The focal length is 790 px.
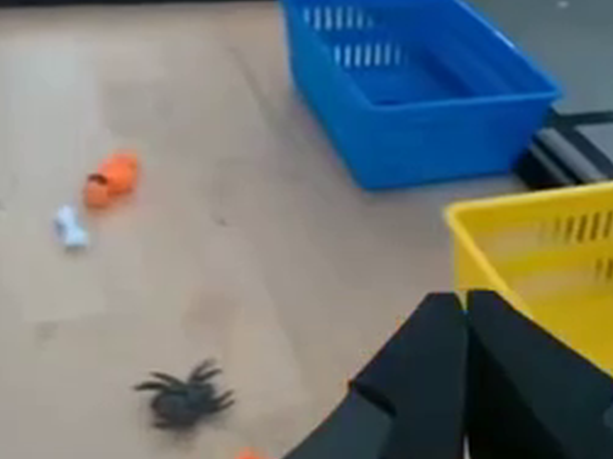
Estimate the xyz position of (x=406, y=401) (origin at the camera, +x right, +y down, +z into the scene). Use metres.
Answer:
(0.009, 0.015, 0.072)

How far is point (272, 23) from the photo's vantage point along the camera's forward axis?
1.838ft

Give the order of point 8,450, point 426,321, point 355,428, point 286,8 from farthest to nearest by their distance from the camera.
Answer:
1. point 286,8
2. point 8,450
3. point 426,321
4. point 355,428

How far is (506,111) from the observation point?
0.394 meters

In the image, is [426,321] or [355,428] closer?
[355,428]

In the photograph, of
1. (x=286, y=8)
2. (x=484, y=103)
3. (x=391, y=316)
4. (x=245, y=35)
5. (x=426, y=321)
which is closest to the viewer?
(x=426, y=321)

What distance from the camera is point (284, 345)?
0.323 m

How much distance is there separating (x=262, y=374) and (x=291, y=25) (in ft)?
0.743

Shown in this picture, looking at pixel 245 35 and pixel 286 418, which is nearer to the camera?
pixel 286 418

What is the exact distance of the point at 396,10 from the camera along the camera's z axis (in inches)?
19.48

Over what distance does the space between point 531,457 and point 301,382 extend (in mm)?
241

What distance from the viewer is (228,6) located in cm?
58.0

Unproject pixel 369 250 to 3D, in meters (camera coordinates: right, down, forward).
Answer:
(0.031, 0.009, 0.373)

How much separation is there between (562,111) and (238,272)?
7.106 feet

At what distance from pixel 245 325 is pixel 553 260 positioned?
134 millimetres

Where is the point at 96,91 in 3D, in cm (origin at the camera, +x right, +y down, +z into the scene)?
(-11.9, -8.0, 46.6)

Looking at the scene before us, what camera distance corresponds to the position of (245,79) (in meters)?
0.495

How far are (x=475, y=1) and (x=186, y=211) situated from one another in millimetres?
2838

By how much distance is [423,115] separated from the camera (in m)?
0.380

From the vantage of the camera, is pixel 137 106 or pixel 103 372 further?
pixel 137 106

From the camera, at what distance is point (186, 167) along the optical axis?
0.415 m

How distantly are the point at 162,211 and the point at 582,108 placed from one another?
7.188ft

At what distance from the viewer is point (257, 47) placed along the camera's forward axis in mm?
530
